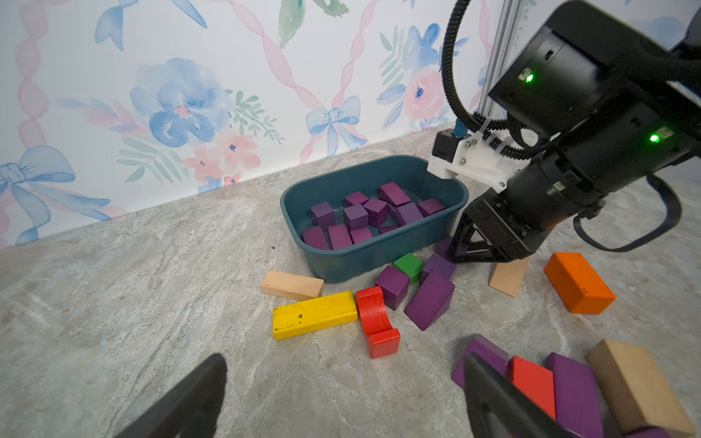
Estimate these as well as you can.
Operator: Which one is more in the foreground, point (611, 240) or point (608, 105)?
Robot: Point (608, 105).
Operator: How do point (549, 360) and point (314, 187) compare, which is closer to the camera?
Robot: Point (549, 360).
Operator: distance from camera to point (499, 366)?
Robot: 20 centimetres.
